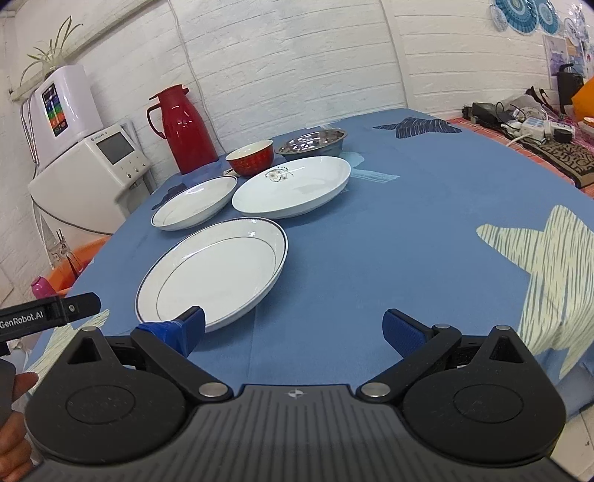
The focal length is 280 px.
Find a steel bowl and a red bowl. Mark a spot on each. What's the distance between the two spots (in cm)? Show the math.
Steel bowl: at (330, 144), depth ≈ 46.2 cm
Red bowl: at (254, 158), depth ≈ 53.0 cm
Offset across the image ≈ 14.3 cm
Depth offset = 53.0 - 46.2 = 6.8 cm
Distance = √(offset across the image² + depth offset²) = √(14.3² + 6.8²) = 15.8 cm
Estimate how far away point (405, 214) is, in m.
0.304
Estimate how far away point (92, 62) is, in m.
0.661
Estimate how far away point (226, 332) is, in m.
0.232
